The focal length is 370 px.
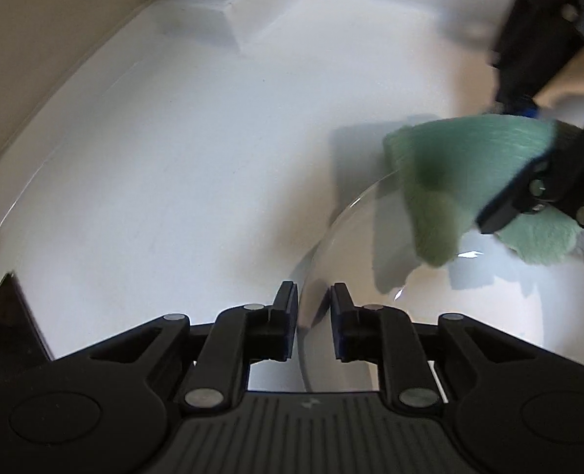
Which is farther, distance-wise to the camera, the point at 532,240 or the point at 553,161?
the point at 532,240

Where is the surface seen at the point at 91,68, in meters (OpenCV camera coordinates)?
(-0.248, -0.198, 0.362)

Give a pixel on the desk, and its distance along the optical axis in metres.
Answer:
(196,161), 0.301 metres

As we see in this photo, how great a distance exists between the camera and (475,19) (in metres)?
0.279

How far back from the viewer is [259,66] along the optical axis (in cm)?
33.0

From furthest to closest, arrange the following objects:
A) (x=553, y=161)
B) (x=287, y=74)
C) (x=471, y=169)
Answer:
(x=287, y=74)
(x=471, y=169)
(x=553, y=161)

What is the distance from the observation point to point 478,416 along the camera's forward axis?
0.171 ft

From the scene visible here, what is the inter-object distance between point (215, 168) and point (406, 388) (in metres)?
0.258

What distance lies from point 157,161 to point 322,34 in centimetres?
20.6

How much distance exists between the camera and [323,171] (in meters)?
0.263

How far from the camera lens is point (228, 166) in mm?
289

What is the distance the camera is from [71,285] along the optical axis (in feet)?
0.944

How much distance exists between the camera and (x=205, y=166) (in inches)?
11.62

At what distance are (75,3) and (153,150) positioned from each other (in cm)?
22.0

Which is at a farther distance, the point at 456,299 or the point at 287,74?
the point at 287,74

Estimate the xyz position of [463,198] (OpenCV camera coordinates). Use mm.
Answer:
(79, -17, 155)

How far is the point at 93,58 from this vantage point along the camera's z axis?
0.357 metres

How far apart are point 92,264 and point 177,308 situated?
0.105m
